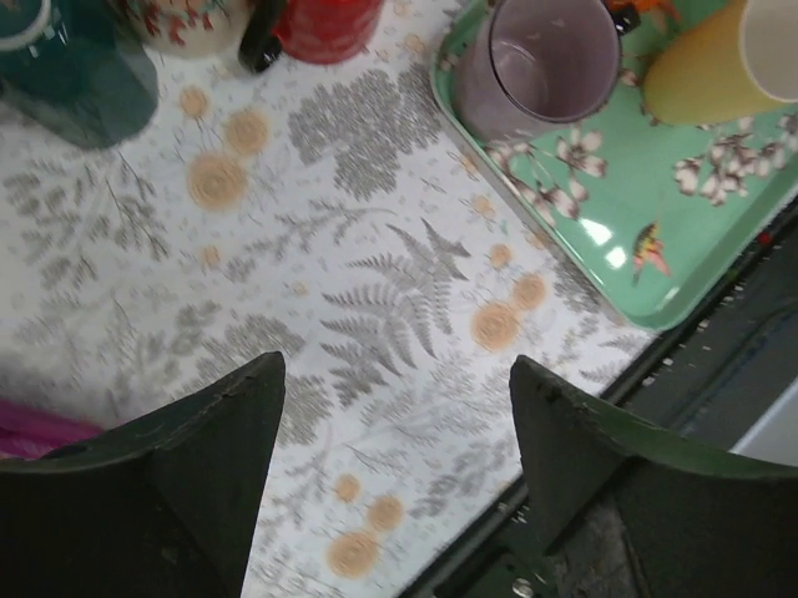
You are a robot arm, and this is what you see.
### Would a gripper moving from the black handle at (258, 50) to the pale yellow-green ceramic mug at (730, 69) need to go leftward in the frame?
no

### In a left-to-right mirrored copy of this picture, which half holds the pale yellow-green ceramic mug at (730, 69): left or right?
left

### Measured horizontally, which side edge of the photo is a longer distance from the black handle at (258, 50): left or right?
right

